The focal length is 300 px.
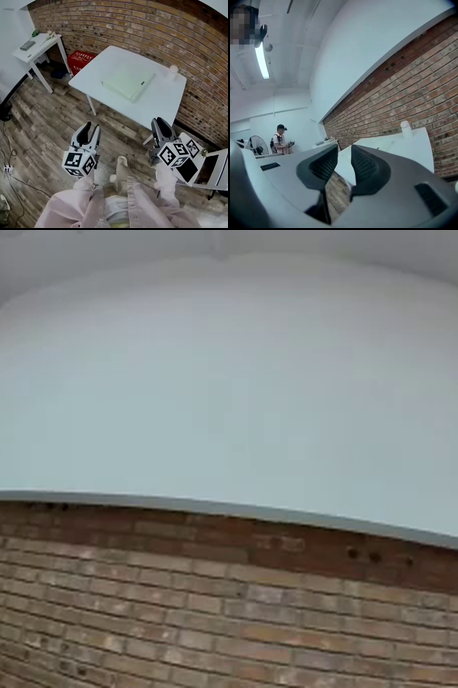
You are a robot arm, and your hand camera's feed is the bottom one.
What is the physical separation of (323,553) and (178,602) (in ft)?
1.596

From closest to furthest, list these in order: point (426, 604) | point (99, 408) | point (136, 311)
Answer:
point (426, 604), point (99, 408), point (136, 311)

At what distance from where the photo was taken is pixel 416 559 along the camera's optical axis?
85.7 centimetres

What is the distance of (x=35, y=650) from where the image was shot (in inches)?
31.37

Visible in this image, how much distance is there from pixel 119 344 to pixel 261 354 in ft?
2.131

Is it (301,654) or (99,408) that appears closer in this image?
(301,654)

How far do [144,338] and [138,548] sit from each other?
95.7cm

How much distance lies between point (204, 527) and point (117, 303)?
138.5cm

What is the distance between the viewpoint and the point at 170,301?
62.41 inches

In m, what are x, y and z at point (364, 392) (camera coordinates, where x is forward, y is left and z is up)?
(1.080, -0.466, 0.253)

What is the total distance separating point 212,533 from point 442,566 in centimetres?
77.5

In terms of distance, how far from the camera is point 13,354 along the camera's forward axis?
1621mm

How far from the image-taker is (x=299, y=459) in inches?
37.15

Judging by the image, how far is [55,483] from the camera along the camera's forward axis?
40.16 inches

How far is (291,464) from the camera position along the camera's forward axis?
935 mm

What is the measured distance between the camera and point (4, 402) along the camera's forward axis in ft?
4.477

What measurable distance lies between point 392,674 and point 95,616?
37.88 inches

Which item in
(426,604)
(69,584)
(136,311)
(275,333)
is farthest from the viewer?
(136,311)

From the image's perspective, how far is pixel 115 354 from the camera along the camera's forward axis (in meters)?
1.386

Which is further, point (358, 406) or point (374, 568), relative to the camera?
point (358, 406)

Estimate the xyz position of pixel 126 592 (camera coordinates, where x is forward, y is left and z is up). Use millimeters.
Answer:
(893, 343, -415)

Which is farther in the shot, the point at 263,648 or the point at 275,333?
the point at 275,333

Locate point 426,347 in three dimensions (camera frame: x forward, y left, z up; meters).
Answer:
(1.216, -0.804, 0.517)
